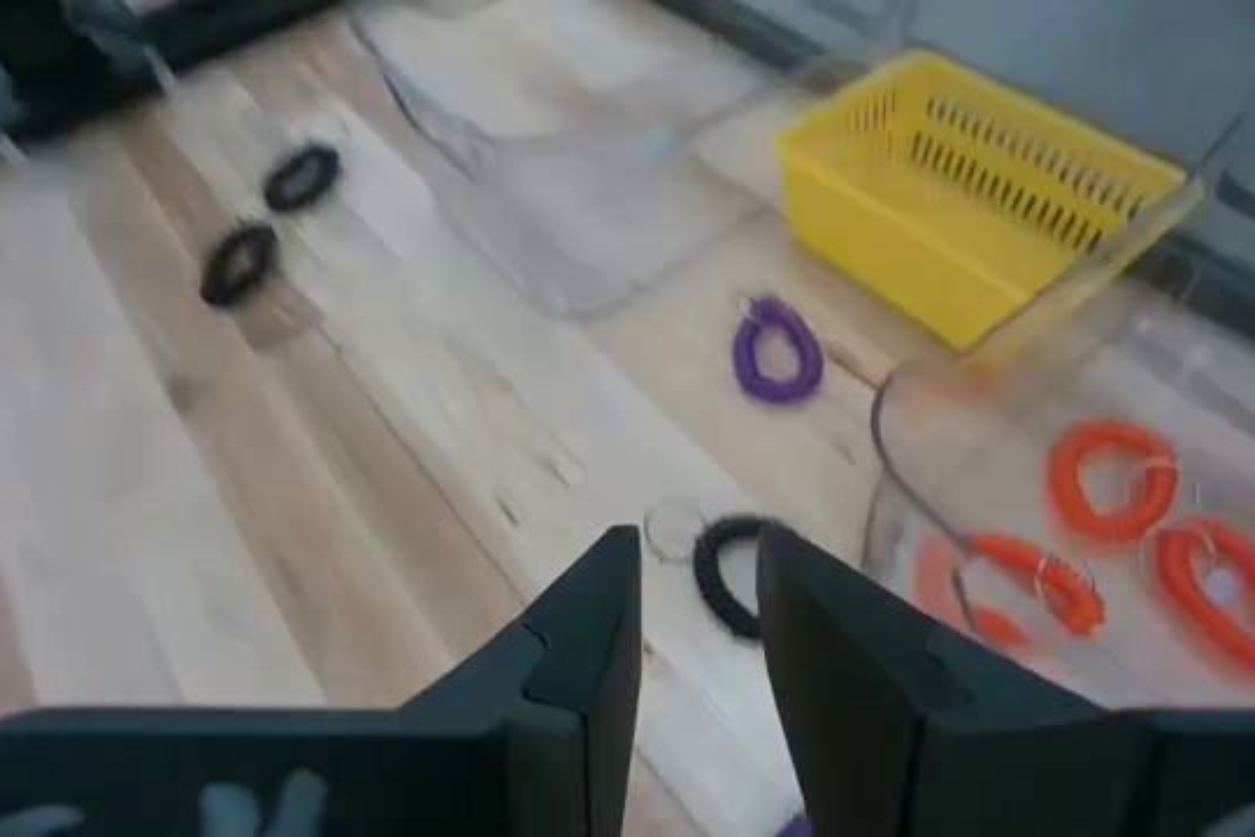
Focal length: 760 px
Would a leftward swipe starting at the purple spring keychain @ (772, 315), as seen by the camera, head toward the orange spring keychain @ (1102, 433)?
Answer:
no
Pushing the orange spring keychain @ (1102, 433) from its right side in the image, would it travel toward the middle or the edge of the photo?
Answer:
the middle
